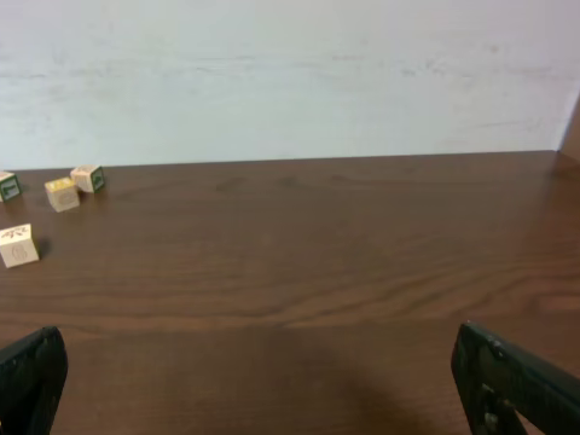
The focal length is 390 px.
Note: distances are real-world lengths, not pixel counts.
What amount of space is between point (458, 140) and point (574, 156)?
18.9 centimetres

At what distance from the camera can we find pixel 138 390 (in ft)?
0.869

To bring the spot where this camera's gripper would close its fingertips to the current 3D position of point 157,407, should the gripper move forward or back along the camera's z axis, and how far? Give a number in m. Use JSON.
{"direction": "forward", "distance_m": 0.161}

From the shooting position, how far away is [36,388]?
0.079 meters

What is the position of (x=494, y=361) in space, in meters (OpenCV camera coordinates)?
(0.041, 0.029, 0.084)

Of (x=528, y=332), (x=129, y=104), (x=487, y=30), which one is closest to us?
(x=528, y=332)

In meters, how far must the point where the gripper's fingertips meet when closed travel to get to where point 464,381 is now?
0.050

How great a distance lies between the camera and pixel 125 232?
427 mm

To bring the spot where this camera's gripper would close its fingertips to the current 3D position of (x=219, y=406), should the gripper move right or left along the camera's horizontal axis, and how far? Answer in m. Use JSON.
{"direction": "left", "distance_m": 0.038}

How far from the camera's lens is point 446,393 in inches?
11.16

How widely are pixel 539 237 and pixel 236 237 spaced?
34.0cm

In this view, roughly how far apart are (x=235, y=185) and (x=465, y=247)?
0.293 meters

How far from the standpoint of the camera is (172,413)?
253 millimetres

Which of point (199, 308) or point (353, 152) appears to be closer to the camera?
point (199, 308)

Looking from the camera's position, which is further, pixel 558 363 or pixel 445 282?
pixel 445 282

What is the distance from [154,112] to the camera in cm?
54.3

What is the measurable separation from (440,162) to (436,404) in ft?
1.459

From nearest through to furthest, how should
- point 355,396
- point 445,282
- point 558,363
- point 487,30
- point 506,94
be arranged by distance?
point 355,396 → point 558,363 → point 445,282 → point 487,30 → point 506,94

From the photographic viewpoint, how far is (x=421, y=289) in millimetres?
377

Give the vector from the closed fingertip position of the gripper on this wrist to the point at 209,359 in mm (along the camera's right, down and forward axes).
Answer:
(-51, 73, 198)

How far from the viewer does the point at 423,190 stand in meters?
0.555

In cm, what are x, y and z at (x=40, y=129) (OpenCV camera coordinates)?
(-35.9, -12.6, 52.8)

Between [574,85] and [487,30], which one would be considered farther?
[574,85]

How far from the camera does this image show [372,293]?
36.8cm

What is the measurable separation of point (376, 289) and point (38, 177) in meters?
0.489

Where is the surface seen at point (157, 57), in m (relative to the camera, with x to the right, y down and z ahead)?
(-0.177, -0.215, 0.507)

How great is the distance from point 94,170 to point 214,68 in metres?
0.214
